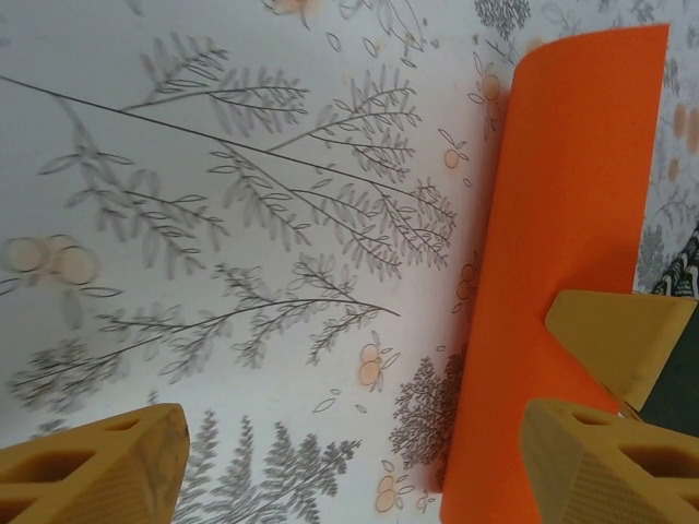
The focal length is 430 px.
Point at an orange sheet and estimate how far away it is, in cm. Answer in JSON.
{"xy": [576, 153], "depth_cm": 15.3}
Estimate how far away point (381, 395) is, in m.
0.172
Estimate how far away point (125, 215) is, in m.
0.109
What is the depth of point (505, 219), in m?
0.174
